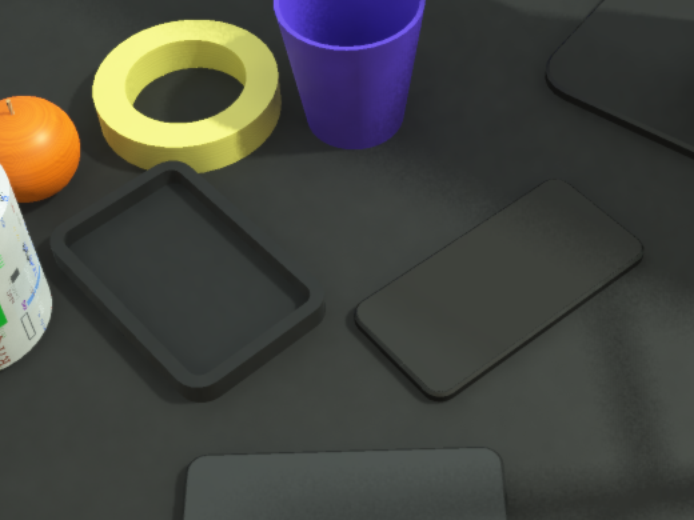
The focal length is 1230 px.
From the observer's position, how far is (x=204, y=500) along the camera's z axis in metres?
0.604

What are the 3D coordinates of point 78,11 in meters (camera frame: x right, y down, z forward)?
(-0.186, -0.172, 0.852)

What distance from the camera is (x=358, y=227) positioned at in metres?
0.719

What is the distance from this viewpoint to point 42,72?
81.4cm

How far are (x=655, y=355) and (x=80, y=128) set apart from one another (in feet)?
1.246

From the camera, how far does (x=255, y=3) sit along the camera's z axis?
0.850 metres

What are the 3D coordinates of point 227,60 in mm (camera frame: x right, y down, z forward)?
(-77, -129, 796)

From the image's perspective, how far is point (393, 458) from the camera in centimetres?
61.4

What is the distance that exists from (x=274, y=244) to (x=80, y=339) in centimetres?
11.8

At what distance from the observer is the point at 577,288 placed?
67.4 centimetres

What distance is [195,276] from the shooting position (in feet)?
2.288

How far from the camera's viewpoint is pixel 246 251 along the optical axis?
70.7cm

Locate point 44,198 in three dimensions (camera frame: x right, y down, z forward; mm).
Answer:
(-178, -37, 727)

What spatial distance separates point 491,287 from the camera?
2.222 feet
